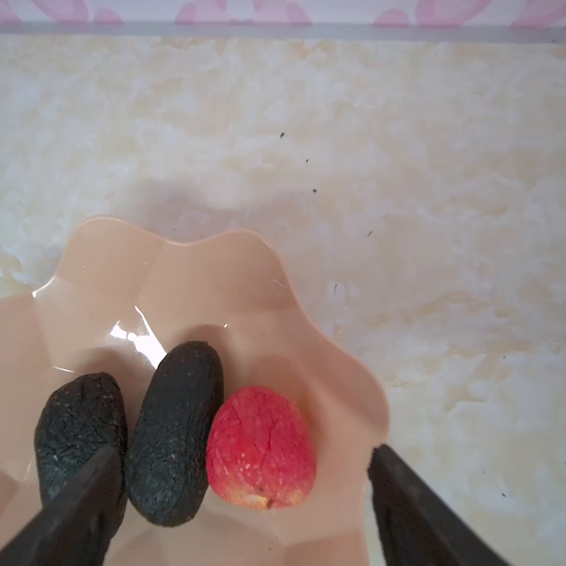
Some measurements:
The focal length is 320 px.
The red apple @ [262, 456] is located 5.7 cm from the end effector's fingertips.
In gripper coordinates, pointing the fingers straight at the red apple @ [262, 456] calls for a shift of 1.1 cm right and 4.4 cm down.
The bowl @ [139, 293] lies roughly 14.3 cm from the fingertips.
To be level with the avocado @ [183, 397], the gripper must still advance 6.9 cm.
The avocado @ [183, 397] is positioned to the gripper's left.
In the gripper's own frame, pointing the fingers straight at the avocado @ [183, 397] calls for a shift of 3.0 cm left and 4.5 cm down.
